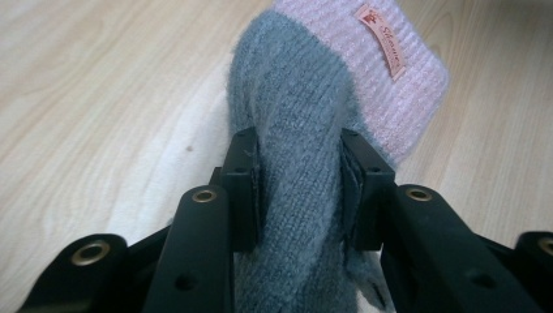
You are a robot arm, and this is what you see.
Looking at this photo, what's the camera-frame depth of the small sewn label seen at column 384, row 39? 0.099 m
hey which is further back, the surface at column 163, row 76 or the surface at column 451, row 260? the surface at column 163, row 76
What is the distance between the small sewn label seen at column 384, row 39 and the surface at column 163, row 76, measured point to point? 0.158 m
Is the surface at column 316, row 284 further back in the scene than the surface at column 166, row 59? no
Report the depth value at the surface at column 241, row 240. 0.082 m
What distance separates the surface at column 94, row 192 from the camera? 0.171 m
